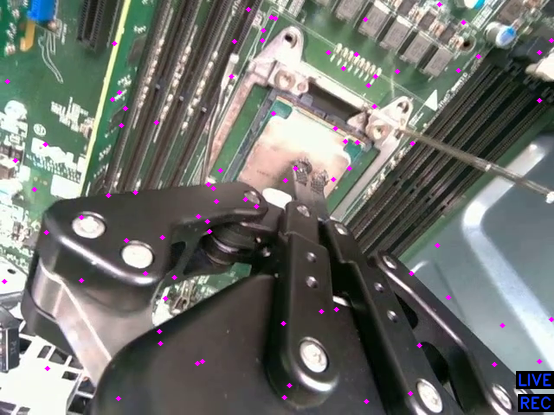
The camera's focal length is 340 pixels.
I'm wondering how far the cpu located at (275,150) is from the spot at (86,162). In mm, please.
76
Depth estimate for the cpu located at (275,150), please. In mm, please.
154
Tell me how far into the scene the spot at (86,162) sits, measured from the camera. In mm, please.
127
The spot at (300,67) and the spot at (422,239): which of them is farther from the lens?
spot at (422,239)
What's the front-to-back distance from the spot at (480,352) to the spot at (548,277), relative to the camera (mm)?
37
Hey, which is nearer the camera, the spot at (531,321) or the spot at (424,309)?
spot at (424,309)
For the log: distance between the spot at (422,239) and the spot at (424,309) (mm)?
89
